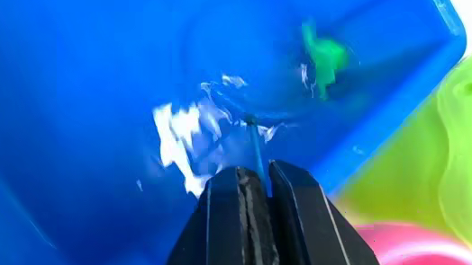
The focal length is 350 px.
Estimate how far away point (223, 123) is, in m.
0.174
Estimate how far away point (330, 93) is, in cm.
19.3
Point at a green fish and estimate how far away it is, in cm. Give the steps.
Location: (329, 56)
Edges: (313, 61), (347, 51)
Size in pixels = sqrt((347 - 313)**2 + (61 - 51)**2) = 35 px
Physical size ~ 2.0 cm
Distance = focal length * physical size / size in pixels = 350 * 2.0 / 35 = 20.0 cm
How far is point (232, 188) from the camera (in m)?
0.074
